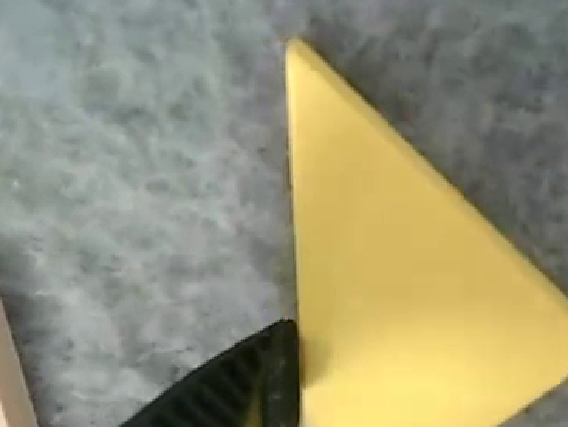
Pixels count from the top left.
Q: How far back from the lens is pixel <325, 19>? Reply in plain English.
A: I'd estimate 10.2 cm.
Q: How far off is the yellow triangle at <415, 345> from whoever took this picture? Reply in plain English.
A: Maybe 11.1 cm.
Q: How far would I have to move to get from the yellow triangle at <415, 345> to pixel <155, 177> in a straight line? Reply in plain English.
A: About 5.0 cm, straight-line.
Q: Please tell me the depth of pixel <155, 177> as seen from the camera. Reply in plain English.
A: Looks like 11.5 cm.
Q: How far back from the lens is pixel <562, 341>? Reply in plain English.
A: Roughly 10.7 cm.
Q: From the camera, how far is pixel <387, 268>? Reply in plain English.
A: It's 10.6 cm away.
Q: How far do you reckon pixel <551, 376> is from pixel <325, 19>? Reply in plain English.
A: My estimate is 6.7 cm.
